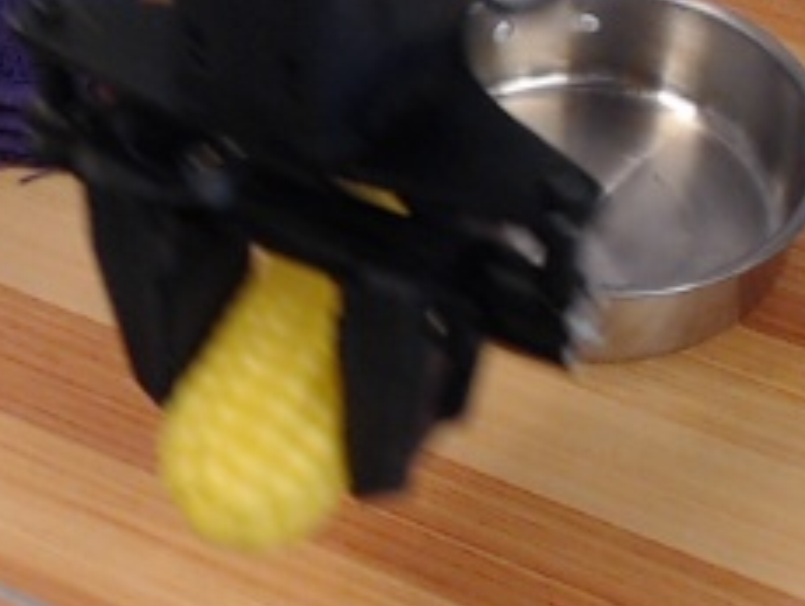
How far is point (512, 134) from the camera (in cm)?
31.2
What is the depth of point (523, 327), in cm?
31.5
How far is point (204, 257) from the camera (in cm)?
36.1
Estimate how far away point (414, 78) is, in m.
0.323
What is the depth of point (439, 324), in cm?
31.8
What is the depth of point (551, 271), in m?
0.309
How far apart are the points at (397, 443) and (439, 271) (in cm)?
3.7
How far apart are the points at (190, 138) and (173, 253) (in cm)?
2.0
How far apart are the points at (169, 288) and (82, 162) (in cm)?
2.9
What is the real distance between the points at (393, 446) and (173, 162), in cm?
5.7
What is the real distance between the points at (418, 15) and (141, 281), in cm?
6.5
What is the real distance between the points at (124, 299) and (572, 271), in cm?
7.9
